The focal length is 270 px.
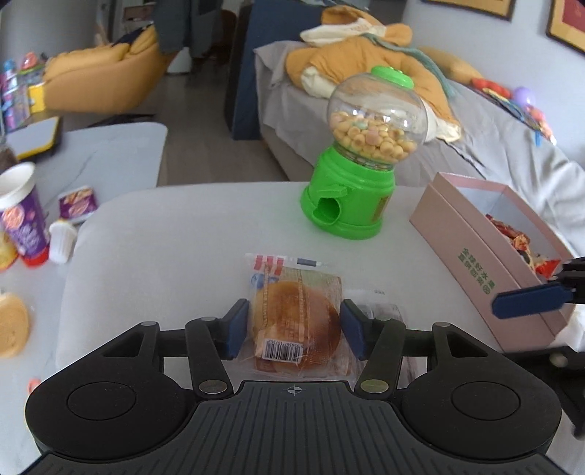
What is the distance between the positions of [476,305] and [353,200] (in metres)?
0.149

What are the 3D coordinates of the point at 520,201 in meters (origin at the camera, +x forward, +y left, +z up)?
(0.295, -0.333, 0.061)

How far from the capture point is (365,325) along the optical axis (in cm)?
10.1

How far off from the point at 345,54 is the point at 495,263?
0.989 m

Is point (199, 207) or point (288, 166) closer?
point (199, 207)

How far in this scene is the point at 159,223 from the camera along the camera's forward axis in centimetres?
20.1

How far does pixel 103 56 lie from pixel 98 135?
0.738m

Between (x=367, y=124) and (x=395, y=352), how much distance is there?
0.540 ft

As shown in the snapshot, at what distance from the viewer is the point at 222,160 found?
1339mm

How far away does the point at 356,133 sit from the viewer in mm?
190

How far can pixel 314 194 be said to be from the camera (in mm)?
232

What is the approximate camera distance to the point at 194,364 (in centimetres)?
7.0

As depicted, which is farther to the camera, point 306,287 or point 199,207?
point 199,207

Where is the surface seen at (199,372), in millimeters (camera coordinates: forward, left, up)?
(66, 26, -36)

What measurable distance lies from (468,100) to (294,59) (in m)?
0.776

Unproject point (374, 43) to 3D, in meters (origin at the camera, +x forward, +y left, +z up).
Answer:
(0.890, -0.341, 0.836)

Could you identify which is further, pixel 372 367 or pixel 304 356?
pixel 304 356

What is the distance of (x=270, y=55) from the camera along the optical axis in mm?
1139

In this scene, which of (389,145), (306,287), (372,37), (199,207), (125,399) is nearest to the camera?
(125,399)

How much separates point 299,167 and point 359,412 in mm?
1078

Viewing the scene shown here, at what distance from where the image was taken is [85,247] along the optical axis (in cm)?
16.5

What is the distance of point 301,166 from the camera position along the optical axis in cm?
105.2

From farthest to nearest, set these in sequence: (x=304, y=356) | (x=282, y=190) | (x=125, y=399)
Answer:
(x=282, y=190) → (x=304, y=356) → (x=125, y=399)
